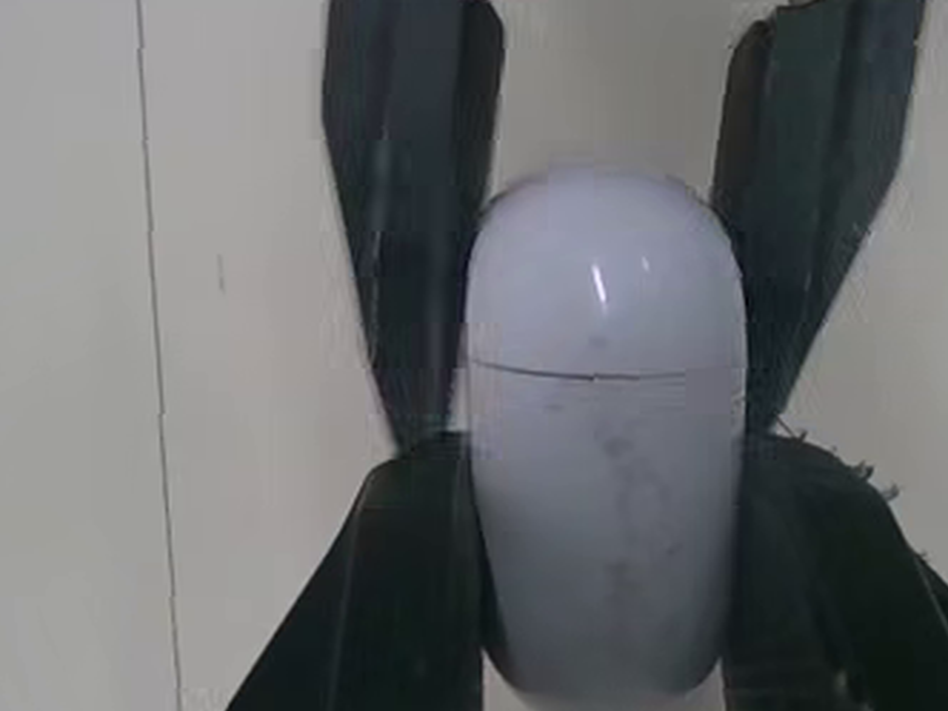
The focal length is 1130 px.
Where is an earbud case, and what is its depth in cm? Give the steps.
Position in the image: (603, 441)
Endpoints: (467, 436), (741, 447)
Size in the image = √((741 − 467)² + (447 − 436)²) = 274 px
Physical size ≈ 2.0 cm
Depth = focal length × physical size ÷ size in the image = 1130 × 2.0 ÷ 274 = 8.2 cm
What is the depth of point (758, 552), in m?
0.080
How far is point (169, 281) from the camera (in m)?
0.325
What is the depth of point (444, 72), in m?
0.102
